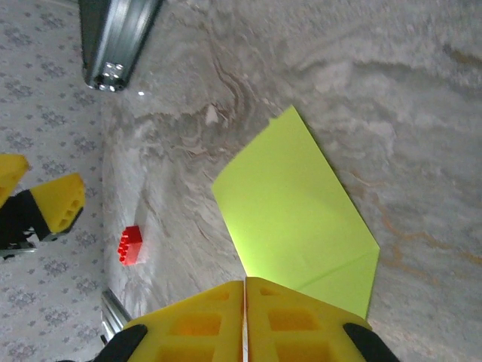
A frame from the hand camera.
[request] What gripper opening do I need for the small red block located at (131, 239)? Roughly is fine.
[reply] 3 centimeters
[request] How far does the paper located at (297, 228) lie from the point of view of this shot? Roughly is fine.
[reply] 18 centimeters
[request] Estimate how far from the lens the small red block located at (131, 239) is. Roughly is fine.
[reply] 44 centimeters
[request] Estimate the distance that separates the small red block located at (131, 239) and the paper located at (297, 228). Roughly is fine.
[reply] 34 centimeters
